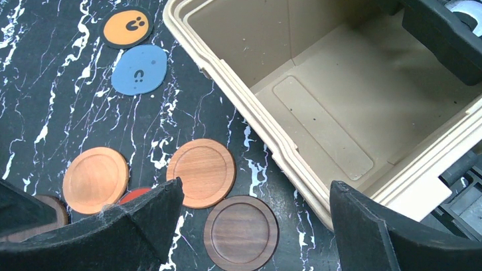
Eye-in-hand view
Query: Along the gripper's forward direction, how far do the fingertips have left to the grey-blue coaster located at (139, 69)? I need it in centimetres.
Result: about 29 cm
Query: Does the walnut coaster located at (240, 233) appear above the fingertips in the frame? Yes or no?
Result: no
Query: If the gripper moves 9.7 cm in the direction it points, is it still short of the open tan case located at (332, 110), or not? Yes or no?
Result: yes
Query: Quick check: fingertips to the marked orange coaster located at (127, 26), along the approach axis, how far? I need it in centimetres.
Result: about 37 cm
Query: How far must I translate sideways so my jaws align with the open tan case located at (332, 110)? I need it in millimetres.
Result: right: 93 mm
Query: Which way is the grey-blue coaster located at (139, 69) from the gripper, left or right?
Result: left
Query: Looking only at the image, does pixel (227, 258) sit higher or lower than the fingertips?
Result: lower
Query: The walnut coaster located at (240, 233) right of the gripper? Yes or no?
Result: no
